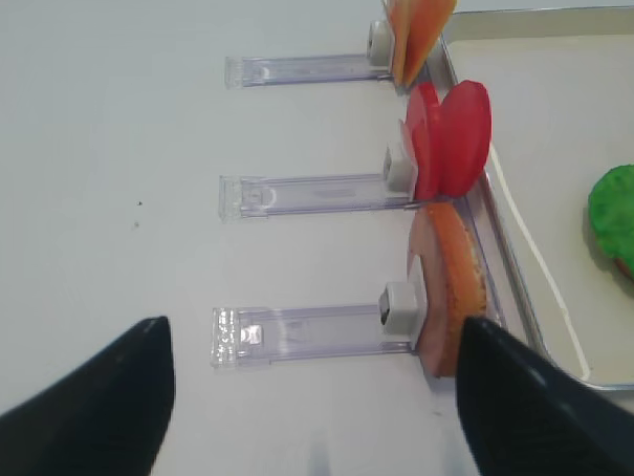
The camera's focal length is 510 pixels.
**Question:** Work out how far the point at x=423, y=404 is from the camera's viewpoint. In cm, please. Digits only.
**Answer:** 30.8

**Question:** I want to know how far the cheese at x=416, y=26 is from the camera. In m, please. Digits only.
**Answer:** 0.419

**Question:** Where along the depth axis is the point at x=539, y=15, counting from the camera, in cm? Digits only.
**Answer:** 48.9

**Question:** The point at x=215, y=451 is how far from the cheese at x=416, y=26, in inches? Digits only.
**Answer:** 13.7

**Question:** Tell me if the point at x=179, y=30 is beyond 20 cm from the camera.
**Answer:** Yes.

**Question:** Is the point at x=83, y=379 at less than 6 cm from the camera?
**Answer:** No.

